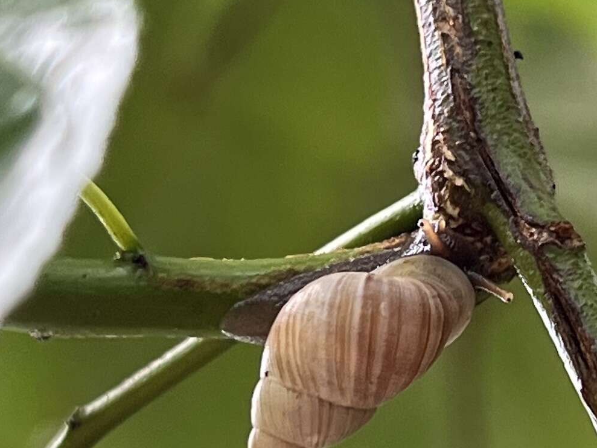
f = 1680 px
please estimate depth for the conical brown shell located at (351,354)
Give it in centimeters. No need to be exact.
15 centimeters.
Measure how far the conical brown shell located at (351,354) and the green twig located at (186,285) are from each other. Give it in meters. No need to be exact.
0.02 meters.
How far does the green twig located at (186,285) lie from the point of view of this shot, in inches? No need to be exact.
6 inches.
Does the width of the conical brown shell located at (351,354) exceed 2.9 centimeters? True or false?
False.
